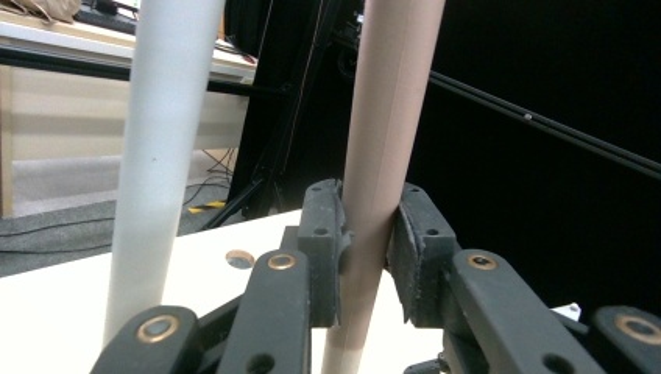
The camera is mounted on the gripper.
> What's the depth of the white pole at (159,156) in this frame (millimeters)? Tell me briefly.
From where the picture was taken, the white pole at (159,156) is about 93 mm away.
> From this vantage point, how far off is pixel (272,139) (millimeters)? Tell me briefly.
Pixel (272,139) lies at roughly 1524 mm from the camera.
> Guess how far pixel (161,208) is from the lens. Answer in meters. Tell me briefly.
The z-distance from the camera to pixel (161,208) is 0.101 m.
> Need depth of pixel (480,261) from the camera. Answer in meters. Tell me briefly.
Seen from the camera, pixel (480,261) lies at a depth of 0.072 m.
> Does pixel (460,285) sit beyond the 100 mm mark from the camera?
Nope.
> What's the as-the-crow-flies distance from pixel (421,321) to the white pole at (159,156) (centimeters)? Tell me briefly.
The 3D distance between pixel (421,321) and the white pole at (159,156) comes to 8.1 cm.
